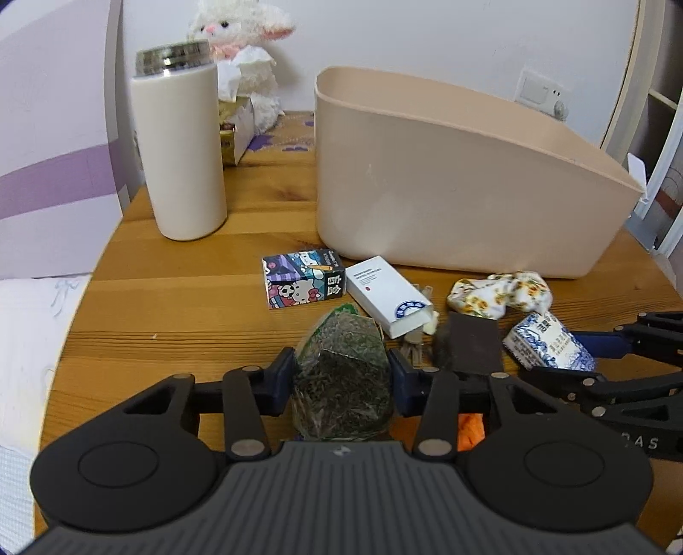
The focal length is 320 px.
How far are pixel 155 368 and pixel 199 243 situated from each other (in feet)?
0.36

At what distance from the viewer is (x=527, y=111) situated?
0.30m

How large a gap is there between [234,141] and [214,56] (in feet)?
0.50

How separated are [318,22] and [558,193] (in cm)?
46.2

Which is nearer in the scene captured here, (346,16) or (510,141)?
(510,141)

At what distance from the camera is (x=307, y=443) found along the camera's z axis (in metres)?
0.06

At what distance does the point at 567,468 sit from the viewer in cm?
4.4

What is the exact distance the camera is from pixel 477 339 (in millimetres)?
159

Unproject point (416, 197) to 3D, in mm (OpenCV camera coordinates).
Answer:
(43, -47, 180)

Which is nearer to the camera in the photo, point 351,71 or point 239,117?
point 351,71

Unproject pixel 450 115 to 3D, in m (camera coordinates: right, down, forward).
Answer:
(0.120, -0.183, 0.311)

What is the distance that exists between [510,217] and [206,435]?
0.22 m

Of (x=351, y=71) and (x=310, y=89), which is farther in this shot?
(x=310, y=89)

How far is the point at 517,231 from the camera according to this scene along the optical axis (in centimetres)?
19.5

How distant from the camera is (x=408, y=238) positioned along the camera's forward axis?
0.20m

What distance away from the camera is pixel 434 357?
17.4 centimetres

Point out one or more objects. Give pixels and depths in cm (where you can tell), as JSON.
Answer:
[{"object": "bed", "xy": [26, 342]}, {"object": "plush lamb", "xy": [239, 56], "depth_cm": 31.6}, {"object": "cartoon box", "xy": [303, 278], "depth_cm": 19.0}, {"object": "white thermos", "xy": [179, 154], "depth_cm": 18.3}, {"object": "white box", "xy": [386, 295], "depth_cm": 18.5}, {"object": "wooden table", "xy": [179, 308], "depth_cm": 18.6}]

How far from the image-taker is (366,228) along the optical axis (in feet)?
0.66
